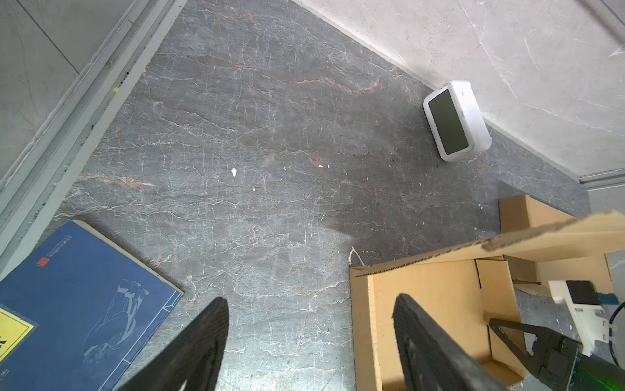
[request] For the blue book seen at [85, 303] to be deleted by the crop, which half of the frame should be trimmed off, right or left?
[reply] left
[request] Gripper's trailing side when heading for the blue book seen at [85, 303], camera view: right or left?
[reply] right
